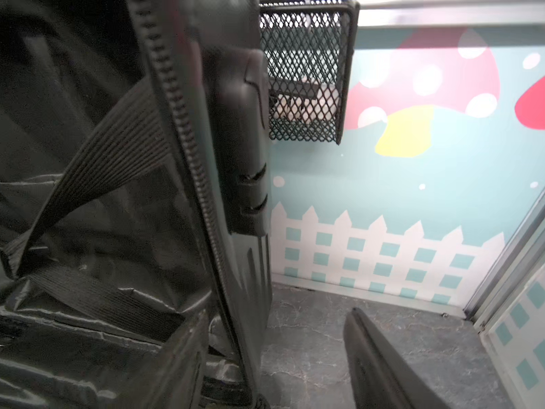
Operator: Is pixel (85,389) less than 40 centimetres out from the lens? Reply YES or NO.
Robot: YES
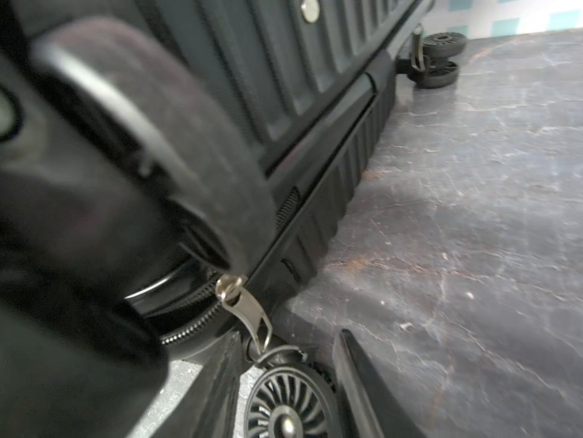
Operator: Is pixel (376,413) less than 3 centimetres out from the lens? Reply YES or NO.
Robot: NO
